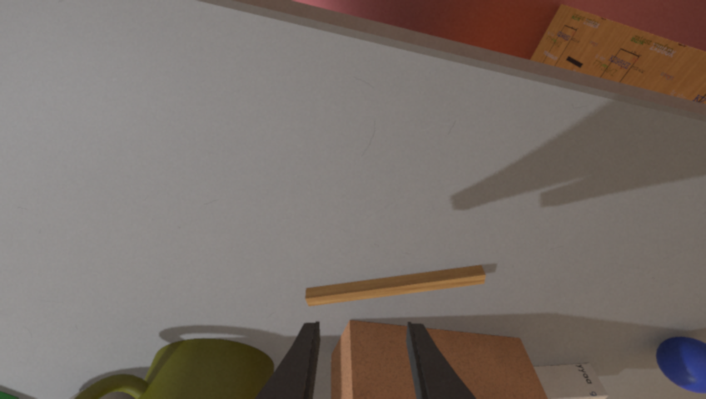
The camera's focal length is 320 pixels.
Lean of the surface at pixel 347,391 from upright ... 0°
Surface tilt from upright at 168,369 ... 1°
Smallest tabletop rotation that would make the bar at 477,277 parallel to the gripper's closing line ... 9°
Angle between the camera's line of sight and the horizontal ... 50°
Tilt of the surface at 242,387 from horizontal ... 89°
